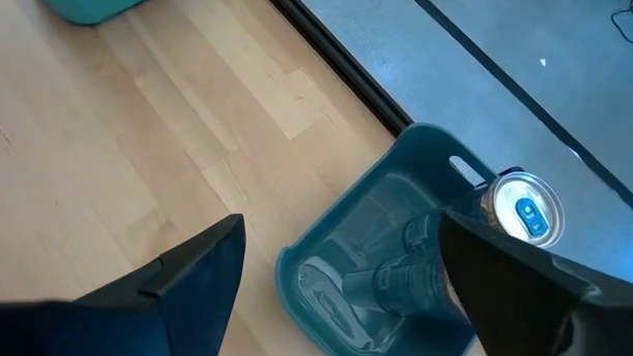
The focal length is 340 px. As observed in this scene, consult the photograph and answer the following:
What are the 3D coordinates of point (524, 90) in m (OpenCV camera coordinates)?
(1.017, -0.429, 1.625)

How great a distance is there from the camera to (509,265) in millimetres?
74

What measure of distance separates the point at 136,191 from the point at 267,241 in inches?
5.17

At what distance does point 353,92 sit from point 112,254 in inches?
11.60

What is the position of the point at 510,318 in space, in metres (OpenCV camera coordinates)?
(0.044, 0.032, 0.075)

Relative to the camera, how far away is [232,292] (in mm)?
92

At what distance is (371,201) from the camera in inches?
13.60

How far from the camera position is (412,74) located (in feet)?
4.966

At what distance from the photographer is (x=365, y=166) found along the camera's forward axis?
1.187 feet

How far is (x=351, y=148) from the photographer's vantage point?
0.366 metres

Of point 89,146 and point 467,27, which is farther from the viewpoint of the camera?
point 467,27

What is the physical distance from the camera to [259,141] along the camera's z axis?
0.350m

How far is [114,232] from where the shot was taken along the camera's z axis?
0.972 feet

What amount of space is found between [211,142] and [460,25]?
1.759m

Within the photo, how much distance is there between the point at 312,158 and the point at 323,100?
0.238ft

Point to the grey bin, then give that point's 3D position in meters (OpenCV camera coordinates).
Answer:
[376, 260], at (0.059, 0.081, 0.328)

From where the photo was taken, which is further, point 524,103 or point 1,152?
point 524,103
